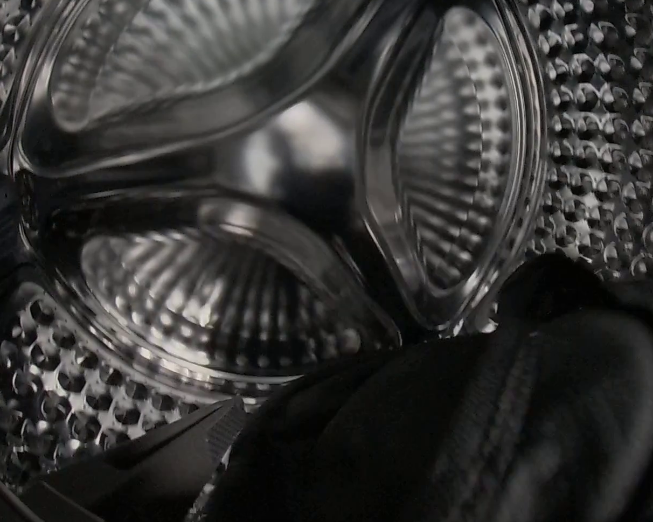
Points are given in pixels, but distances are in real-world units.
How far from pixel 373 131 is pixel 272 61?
0.283ft

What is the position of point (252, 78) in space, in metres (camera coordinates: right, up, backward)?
(-0.053, 0.122, -0.168)

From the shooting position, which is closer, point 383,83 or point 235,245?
point 383,83

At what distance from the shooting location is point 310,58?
0.169 metres

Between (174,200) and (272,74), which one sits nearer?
(272,74)

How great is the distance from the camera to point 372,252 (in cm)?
23.5

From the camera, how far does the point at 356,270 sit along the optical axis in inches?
9.52

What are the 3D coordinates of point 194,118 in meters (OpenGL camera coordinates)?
(-0.093, 0.097, -0.175)

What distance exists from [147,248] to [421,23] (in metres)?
0.287

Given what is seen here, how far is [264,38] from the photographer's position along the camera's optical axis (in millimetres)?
163

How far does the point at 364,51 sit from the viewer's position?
17.3 cm

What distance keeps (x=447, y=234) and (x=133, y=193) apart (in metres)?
0.283

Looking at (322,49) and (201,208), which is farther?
(201,208)

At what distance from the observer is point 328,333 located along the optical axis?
0.281 metres

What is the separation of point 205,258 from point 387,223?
15.2 cm

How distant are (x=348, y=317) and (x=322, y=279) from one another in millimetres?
55

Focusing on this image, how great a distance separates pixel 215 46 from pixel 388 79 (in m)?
0.127

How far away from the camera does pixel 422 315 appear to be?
0.930ft

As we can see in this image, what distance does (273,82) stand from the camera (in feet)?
0.559

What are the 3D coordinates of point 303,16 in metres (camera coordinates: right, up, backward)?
(-0.023, 0.175, -0.163)

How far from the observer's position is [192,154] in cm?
18.5
